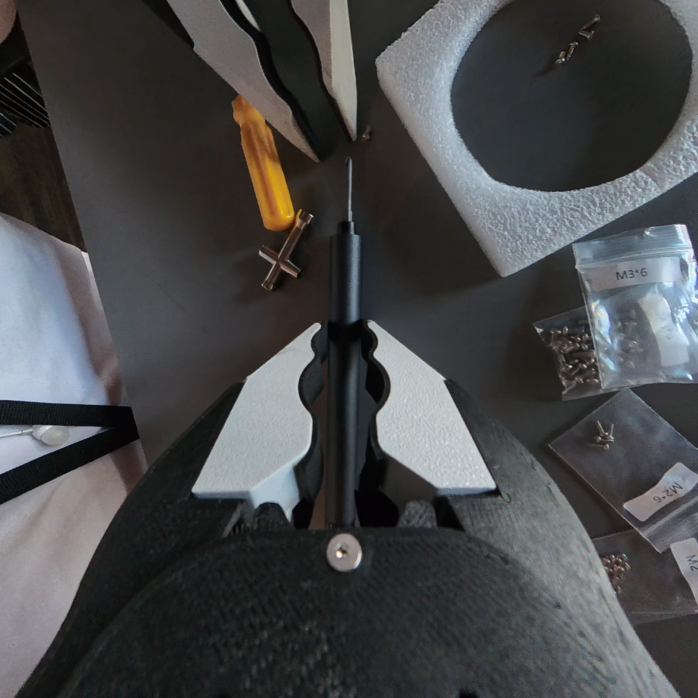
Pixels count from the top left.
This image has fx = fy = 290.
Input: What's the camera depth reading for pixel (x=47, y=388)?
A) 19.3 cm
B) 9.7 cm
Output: A
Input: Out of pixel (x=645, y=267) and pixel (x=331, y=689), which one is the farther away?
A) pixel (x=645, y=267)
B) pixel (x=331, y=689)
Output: A
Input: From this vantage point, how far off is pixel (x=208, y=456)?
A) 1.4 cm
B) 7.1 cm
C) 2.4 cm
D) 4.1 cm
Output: B
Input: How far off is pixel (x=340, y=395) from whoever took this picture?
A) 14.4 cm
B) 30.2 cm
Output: A
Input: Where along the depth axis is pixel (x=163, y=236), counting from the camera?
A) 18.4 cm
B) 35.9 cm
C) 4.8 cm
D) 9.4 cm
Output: A
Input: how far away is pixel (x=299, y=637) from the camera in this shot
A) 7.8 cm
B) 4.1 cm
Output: B
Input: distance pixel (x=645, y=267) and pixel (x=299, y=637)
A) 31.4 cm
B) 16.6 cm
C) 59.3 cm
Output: B
